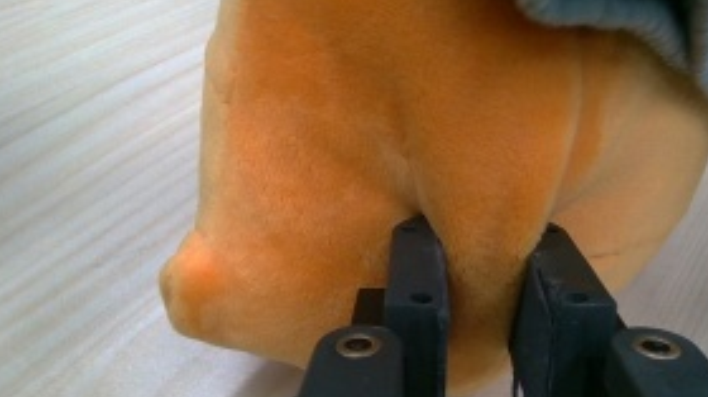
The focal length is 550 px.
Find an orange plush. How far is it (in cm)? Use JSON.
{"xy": [403, 104], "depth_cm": 10.5}
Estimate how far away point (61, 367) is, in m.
0.145
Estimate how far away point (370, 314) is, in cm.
8.8
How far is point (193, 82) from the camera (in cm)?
22.0
